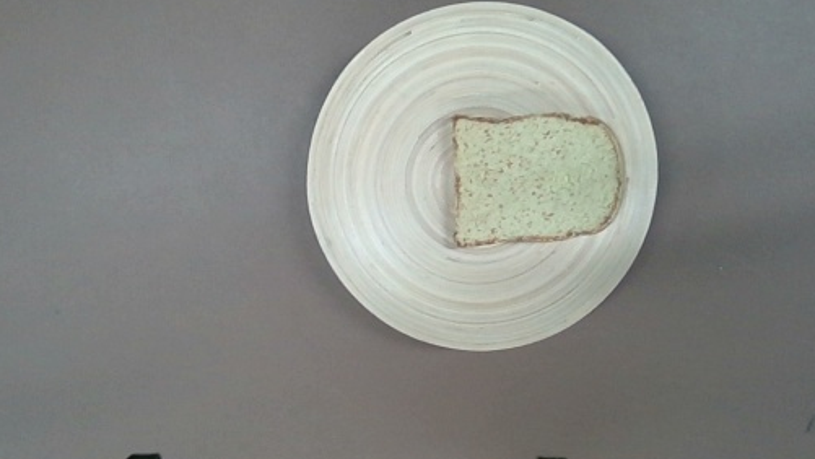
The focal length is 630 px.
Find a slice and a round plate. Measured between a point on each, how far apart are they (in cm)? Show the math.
Slice: at (537, 176), depth ≈ 55.0 cm
Round plate: at (475, 57), depth ≈ 54.6 cm
Difference across the image ≈ 11.6 cm
Depth difference = 55.0 − 54.6 = 0.4 cm
Total distance = √(difference across the image² + depth difference²) = √(11.6² + 0.4²) = 11.6 cm
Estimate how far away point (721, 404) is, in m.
0.60
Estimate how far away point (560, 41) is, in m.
0.53
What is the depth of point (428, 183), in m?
0.58
